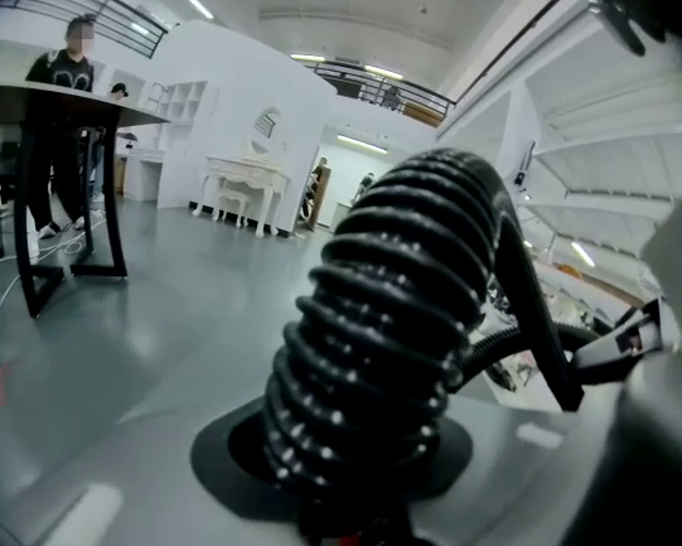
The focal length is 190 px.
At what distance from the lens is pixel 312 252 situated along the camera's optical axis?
7.161 feet

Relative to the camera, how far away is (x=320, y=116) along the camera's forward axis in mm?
2038

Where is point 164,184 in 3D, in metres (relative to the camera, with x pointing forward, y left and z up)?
(1.784, 2.260, 1.195)

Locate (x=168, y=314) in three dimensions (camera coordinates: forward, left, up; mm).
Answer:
(569, 675, -156)

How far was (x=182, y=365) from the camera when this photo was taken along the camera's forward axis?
0.43 m

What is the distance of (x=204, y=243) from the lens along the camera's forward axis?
4.358ft

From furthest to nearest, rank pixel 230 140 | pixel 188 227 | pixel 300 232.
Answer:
pixel 300 232 → pixel 230 140 → pixel 188 227

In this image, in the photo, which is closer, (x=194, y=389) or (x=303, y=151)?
(x=194, y=389)

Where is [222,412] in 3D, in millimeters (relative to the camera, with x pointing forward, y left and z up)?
(364, 301, -360)

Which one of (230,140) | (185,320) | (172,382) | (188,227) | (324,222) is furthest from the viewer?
(324,222)

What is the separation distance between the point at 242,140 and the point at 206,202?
0.96 m

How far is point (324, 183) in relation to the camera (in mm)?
3555

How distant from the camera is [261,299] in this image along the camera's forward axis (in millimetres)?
942

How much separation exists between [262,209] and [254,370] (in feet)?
5.83

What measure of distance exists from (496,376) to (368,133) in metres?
4.88

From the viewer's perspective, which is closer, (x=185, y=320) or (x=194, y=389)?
(x=194, y=389)

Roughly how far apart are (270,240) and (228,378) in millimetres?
1811

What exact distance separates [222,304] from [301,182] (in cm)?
195.5

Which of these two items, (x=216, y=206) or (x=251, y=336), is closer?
(x=251, y=336)

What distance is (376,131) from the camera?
367.9cm

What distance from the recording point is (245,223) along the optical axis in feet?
7.43

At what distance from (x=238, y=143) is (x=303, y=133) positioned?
2.789 ft

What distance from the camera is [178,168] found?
1.88 metres
